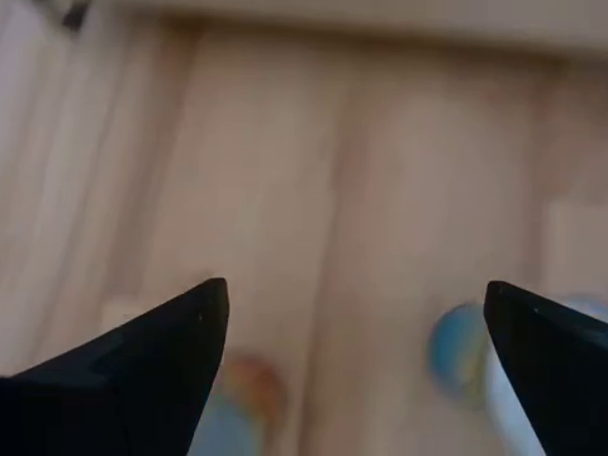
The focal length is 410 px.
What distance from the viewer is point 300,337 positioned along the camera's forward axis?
0.252 m

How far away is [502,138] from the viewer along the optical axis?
10.57 inches

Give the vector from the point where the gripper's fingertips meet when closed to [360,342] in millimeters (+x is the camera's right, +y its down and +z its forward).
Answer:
(18, 50, 140)

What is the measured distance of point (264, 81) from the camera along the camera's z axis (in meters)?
0.288

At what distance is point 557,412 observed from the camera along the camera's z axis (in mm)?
77

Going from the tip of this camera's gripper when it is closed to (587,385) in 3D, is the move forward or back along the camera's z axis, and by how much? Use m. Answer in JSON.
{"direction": "back", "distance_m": 0.039}

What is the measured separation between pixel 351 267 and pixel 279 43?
0.548 ft

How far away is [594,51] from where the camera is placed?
0.235 m

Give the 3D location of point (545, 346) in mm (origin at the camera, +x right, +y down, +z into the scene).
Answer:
(49, 24, 80)

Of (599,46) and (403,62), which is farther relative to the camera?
(403,62)

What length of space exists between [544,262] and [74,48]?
0.355 meters

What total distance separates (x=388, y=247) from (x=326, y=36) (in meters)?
0.158

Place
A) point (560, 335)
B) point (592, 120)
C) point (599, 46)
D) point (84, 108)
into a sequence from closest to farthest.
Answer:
1. point (560, 335)
2. point (599, 46)
3. point (592, 120)
4. point (84, 108)

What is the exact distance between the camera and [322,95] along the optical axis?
283 millimetres

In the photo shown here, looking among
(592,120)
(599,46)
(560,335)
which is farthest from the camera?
(592,120)

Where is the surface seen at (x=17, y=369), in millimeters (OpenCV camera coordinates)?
(-176, 87, 260)

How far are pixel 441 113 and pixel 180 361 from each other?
251 millimetres

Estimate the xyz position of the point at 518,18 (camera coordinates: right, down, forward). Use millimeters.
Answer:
(128, -125, 236)

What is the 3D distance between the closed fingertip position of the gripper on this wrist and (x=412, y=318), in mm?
154

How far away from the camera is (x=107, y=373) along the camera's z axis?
6.0 centimetres

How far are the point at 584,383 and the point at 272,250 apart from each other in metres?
0.206

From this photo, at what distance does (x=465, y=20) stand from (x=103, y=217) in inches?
10.15

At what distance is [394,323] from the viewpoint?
24.9 centimetres

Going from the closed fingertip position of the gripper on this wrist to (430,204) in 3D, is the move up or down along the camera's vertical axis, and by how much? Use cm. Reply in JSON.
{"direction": "up", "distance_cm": 3.6}

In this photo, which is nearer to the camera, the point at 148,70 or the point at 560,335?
the point at 560,335

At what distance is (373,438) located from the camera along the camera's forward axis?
0.237m

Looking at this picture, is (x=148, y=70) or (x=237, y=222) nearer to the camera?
(x=237, y=222)
